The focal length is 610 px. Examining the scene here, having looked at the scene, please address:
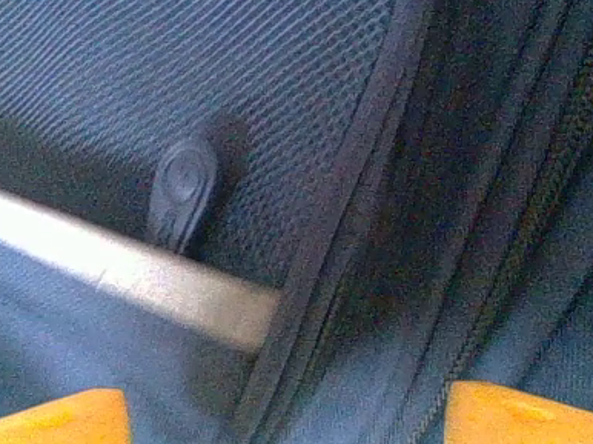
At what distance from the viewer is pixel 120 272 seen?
0.341 feet

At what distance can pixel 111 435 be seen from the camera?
0.280 feet

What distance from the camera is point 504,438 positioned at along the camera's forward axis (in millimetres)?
73

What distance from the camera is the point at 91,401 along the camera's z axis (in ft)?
0.274

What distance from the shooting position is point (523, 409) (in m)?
0.081

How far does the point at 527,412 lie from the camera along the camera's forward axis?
8.1 cm

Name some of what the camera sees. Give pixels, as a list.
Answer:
- backpack [89, 5]

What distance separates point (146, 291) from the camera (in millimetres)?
102
